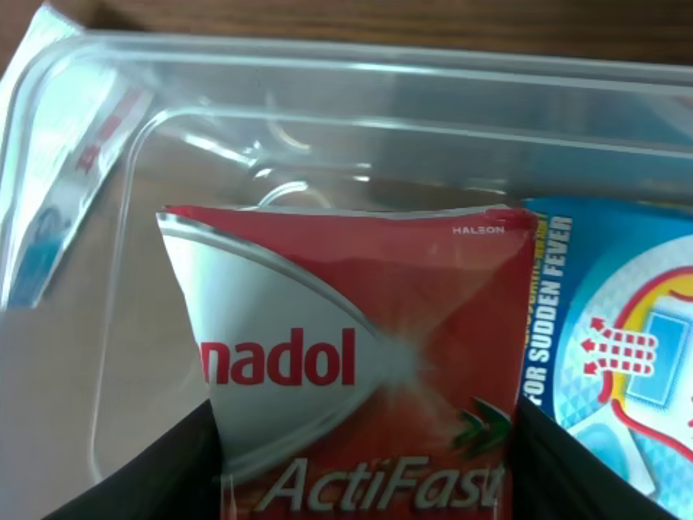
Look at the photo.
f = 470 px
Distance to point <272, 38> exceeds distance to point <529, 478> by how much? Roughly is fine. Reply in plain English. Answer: About 12 centimetres.
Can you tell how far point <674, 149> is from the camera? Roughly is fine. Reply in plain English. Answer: About 16 centimetres.
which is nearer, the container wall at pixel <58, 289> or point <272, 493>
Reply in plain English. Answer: point <272, 493>
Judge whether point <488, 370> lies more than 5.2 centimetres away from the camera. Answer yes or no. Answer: yes
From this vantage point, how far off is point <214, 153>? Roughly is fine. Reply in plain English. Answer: I'd say 20 centimetres.
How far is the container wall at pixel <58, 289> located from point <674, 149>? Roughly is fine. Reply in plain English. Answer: Roughly 26 centimetres in a straight line.
